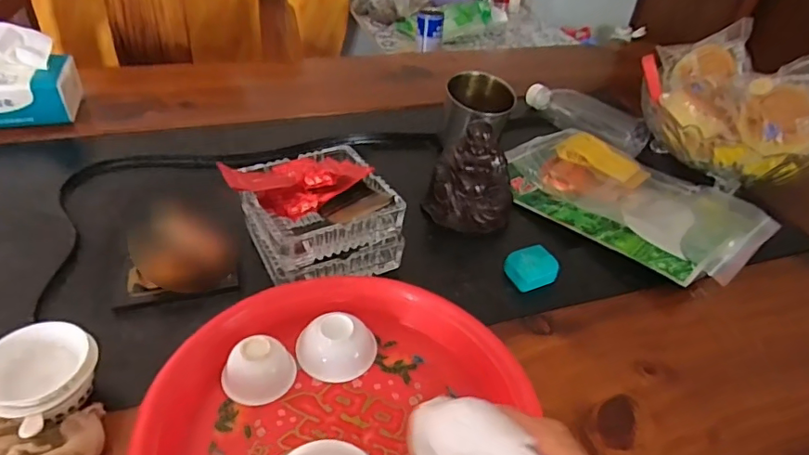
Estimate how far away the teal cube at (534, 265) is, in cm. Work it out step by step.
Edges: (506, 276), (556, 259)
True span ≈ 5.0 cm
Apparent span = √((556 − 506)² + (276 − 259)²) = 53 px
Focal length ≈ 530 px
Distance from the camera = focal length × true span ÷ apparent span = 530 × 5.0 ÷ 53 = 50.0 cm
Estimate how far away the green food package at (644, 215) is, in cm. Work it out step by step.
Edges: (516, 147), (747, 262)
True span ≈ 28.7 cm
Apparent span = √((747 − 516)² + (262 − 147)²) = 258 px
Distance from the camera = focal length × true span ÷ apparent span = 530 × 28.7 ÷ 258 = 59.0 cm
